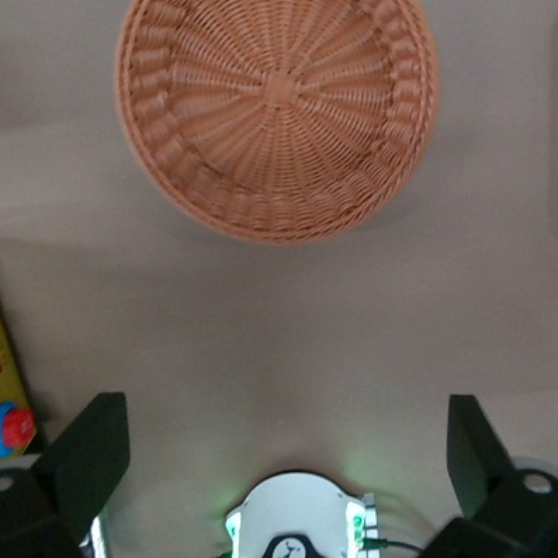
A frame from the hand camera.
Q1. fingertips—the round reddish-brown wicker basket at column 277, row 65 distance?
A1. about 42 cm

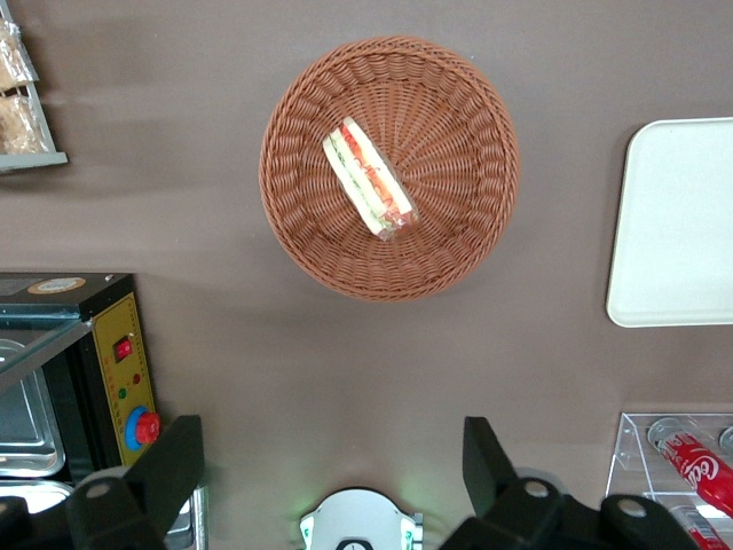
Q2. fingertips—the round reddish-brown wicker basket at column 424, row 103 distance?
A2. about 44 cm

